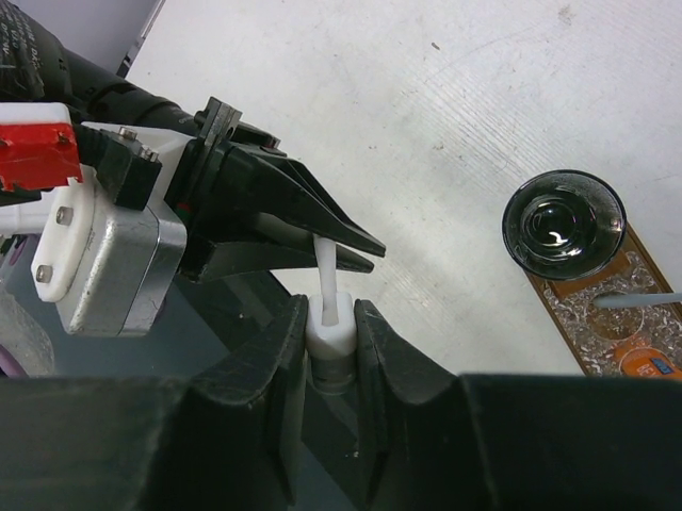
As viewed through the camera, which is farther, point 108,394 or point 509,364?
point 509,364

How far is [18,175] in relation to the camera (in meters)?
0.110

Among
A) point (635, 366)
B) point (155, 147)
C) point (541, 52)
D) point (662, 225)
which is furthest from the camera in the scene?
point (541, 52)

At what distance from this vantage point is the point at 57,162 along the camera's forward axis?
0.112 metres

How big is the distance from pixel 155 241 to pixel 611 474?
12.1cm

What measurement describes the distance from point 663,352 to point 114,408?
1.314 ft

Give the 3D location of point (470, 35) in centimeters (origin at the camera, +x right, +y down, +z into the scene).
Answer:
(14.3, -23.7, 45.2)

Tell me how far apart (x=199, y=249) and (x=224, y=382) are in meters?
0.113

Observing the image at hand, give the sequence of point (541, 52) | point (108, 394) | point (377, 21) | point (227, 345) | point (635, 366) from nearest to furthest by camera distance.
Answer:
point (108, 394), point (635, 366), point (541, 52), point (377, 21), point (227, 345)

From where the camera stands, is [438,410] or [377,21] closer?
[438,410]

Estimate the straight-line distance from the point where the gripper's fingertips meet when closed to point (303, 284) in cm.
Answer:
41.4

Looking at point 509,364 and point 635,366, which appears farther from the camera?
point 509,364

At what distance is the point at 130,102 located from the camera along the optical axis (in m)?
0.199

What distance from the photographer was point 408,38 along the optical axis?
1.576ft

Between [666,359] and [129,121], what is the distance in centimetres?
39.6

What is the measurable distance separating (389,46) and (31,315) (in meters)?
0.818

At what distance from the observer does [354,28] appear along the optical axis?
0.507 metres

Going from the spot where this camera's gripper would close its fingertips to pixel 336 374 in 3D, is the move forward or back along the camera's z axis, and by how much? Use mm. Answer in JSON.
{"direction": "back", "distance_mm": 26}

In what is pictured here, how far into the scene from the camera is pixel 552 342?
43.9cm

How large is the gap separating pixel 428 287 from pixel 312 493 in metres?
0.335

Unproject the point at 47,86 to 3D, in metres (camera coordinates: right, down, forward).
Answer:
(-0.116, -0.067, 0.165)

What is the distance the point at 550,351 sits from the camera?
0.440 meters

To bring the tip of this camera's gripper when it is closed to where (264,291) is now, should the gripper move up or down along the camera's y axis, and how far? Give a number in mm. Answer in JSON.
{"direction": "down", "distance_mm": 33}

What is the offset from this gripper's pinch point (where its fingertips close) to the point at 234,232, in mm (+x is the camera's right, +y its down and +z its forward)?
(-45, -29, 46)

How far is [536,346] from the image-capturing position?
0.446 m

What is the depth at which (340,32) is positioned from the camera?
0.514 meters

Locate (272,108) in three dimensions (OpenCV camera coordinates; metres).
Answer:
(-0.089, -0.196, 0.562)
